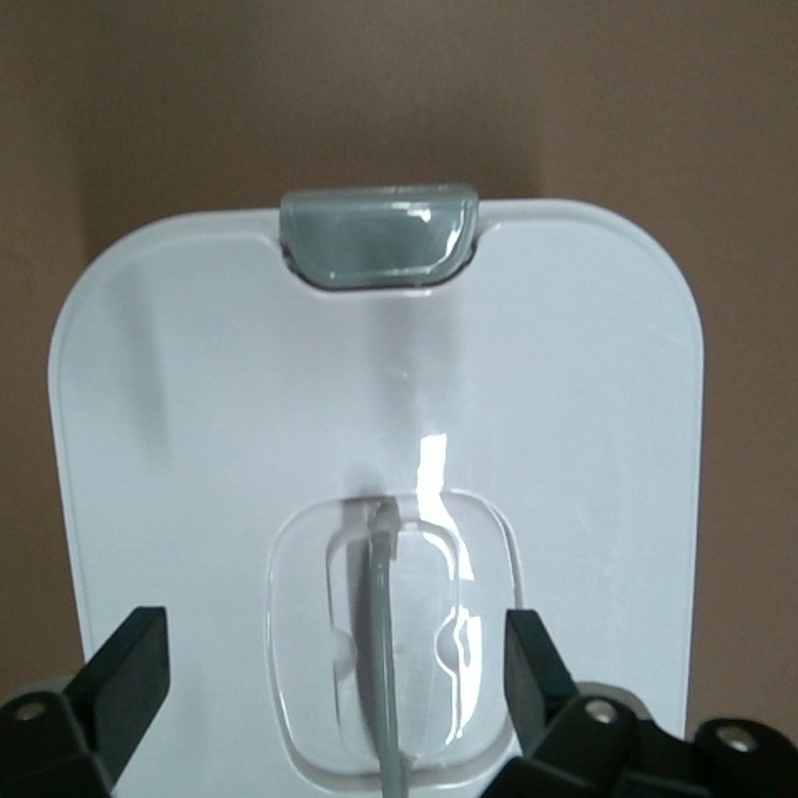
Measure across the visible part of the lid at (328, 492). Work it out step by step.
Real size: about 23.3 cm
Endpoints: (63, 495), (694, 489)
Size in pixels = sqrt((694 - 63)^2 + (495 - 489)^2) = 631 px
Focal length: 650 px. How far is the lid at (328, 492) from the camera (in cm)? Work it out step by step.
Depth = focal length * real size / size in pixels = 650 * 23.3 / 631 = 24.0 cm
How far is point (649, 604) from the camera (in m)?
0.25
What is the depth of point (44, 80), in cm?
33.8
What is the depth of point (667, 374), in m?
0.23
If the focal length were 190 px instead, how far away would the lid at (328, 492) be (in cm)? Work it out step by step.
Depth = focal length * real size / size in pixels = 190 * 23.3 / 631 = 7.0 cm
